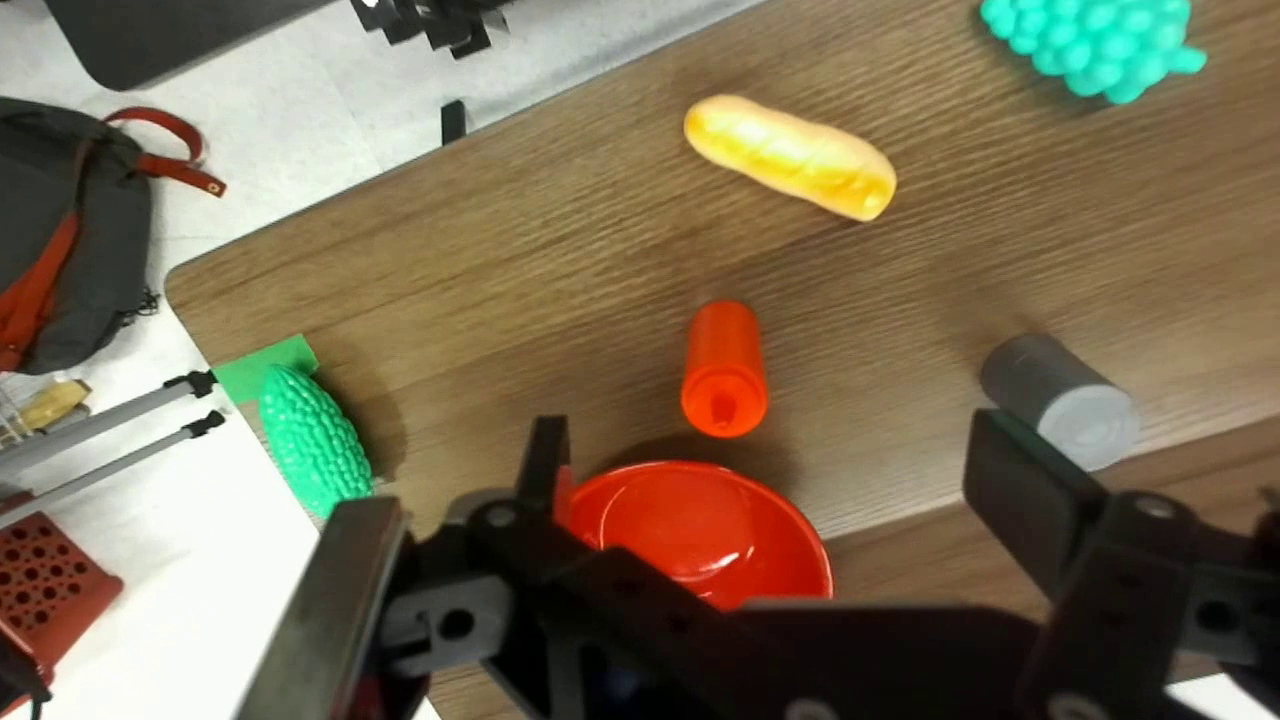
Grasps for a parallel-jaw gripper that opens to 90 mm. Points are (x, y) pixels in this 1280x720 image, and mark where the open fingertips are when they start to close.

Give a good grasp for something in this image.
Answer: [[658, 381], [787, 373]]

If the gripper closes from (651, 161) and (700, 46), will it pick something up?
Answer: No

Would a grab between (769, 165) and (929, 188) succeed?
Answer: No

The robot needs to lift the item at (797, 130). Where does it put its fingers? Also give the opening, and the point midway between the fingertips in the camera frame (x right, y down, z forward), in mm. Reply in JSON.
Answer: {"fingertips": [[763, 206], [813, 93]], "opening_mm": 54, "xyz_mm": [67, -98, 340]}

